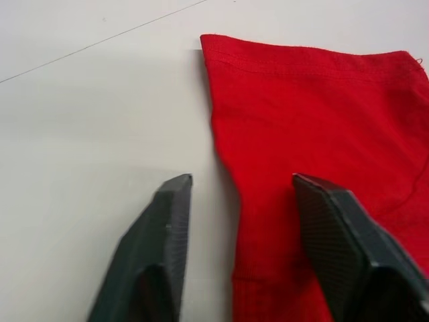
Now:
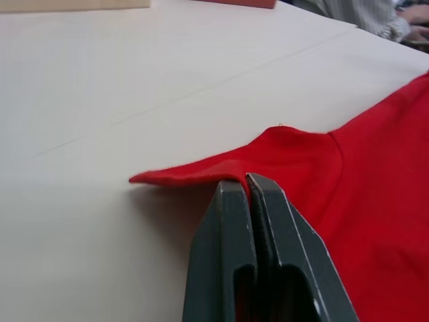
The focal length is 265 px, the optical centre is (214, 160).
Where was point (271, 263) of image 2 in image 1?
on the gripper
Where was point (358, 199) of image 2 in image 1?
out of view
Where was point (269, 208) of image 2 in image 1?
on the gripper
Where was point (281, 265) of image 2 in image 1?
on the gripper
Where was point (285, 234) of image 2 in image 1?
on the gripper
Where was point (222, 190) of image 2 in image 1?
on the gripper
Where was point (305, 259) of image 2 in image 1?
on the gripper
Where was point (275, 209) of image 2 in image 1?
on the gripper
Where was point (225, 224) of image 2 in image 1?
on the gripper
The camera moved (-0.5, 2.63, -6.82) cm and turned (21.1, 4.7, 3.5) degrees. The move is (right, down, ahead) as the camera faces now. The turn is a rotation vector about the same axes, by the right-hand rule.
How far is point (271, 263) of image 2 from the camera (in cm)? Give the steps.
Same point in image 1: it moves with the camera, so can't triangulate
Estimated depth ≈ 5.7 cm
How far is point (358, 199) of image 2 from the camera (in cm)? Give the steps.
Same point in image 1: out of view, so can't triangulate
Estimated depth ≈ 15.2 cm
